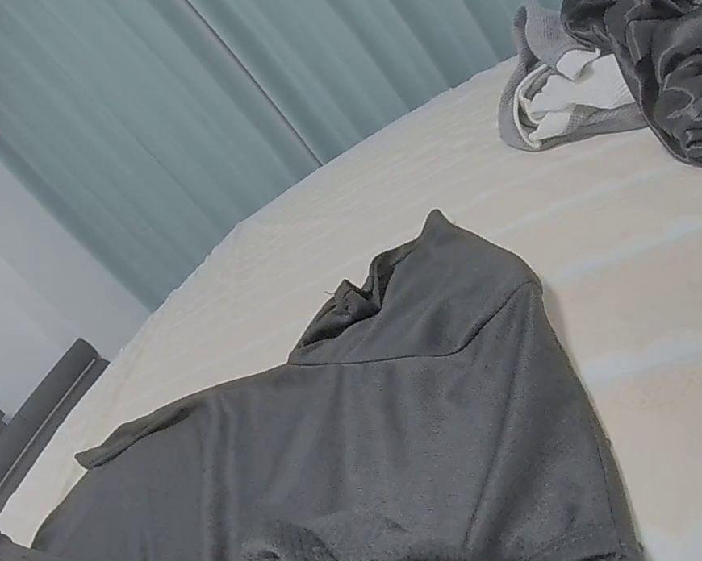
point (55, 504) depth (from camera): 45.7 centimeters
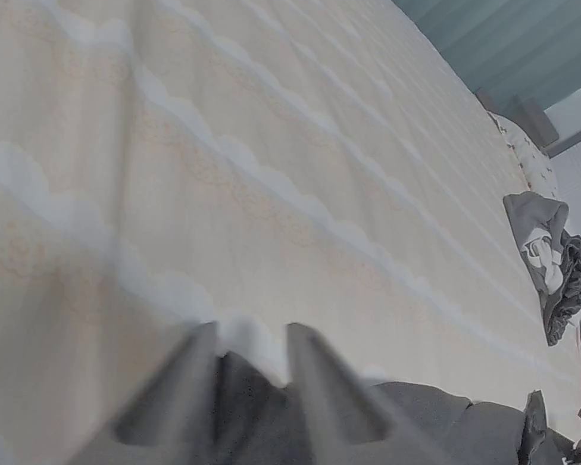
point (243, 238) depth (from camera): 13.6 centimeters
